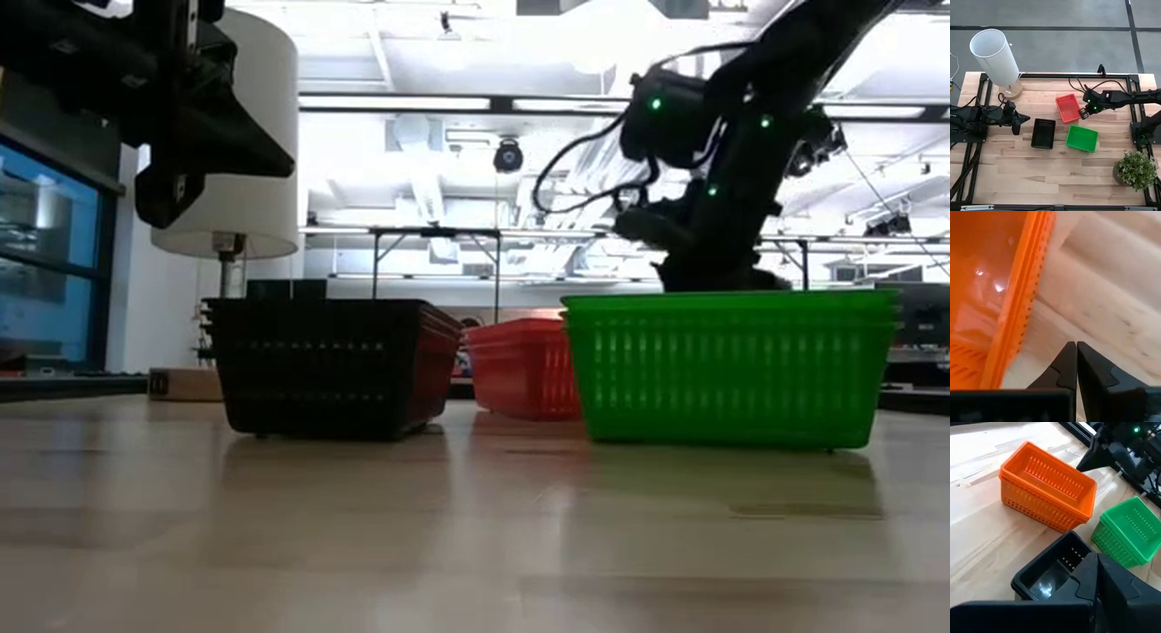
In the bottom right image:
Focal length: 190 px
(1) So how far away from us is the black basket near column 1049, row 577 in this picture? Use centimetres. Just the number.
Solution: 28.3
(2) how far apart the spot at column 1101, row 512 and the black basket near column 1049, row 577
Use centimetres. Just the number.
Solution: 23.3
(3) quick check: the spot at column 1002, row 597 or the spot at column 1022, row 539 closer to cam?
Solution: spot at column 1002, row 597
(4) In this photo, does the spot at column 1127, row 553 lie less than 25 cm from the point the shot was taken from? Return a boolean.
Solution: False
